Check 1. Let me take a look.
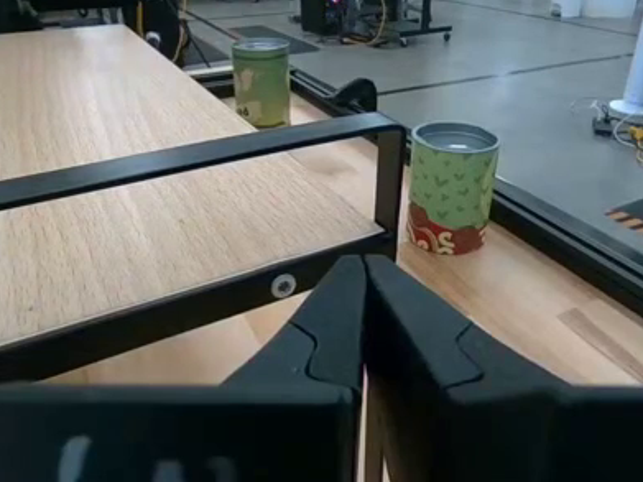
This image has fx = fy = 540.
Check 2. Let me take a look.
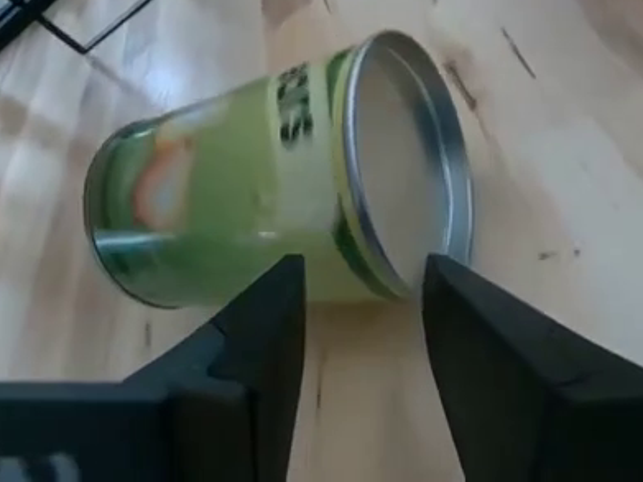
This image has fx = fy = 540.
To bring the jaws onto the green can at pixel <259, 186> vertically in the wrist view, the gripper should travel 0.011 metres up.
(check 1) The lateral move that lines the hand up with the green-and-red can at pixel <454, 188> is 0.087 metres right.
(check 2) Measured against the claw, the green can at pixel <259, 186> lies left.
